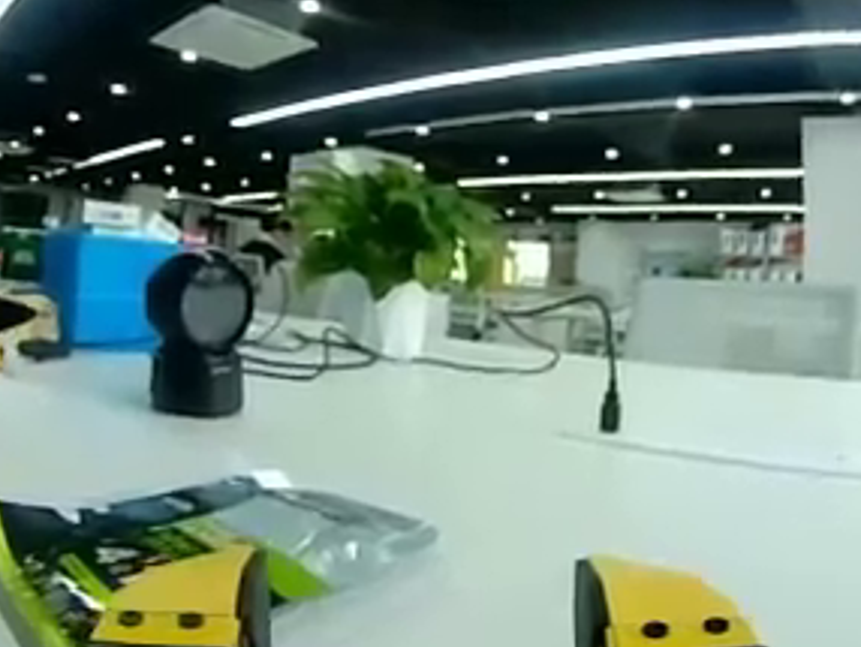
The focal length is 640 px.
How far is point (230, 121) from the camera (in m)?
5.204
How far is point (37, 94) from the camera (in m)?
4.920
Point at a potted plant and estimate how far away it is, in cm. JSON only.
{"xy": [395, 227], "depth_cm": 96.1}
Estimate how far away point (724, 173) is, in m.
4.927
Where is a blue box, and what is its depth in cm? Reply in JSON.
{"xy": [94, 272], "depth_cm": 71.3}
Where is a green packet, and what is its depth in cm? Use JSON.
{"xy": [61, 558], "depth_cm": 17.7}
